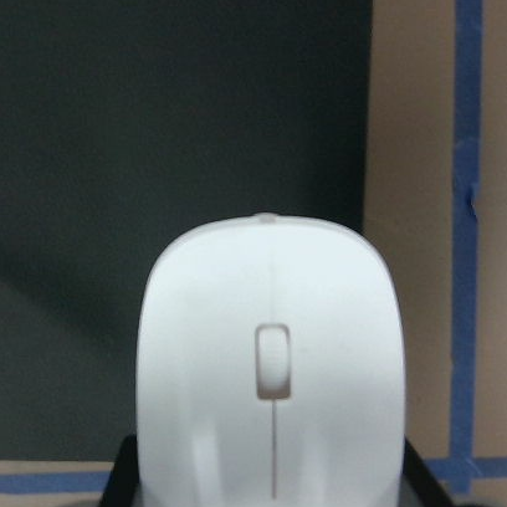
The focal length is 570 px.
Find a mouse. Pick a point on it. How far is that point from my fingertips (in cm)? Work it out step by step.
Where the fingertips would meet: at (263, 466), depth ≈ 16.0 cm
Mouse: at (271, 367), depth ≈ 13.1 cm
Ahead = object depth - fingertip depth = 13.1 - 16.0 = -2.9 cm
Right of the fingertips ≈ 0.0 cm
Down from the fingertips ≈ -3.3 cm
Total distance = sqrt(ahead^2 + right^2 + down^2) = sqrt((-2.9)^2 + 0.0^2 + (-3.3)^2) = 4.4 cm
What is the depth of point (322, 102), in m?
0.22
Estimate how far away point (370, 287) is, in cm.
12.8
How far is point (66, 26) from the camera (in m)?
0.21
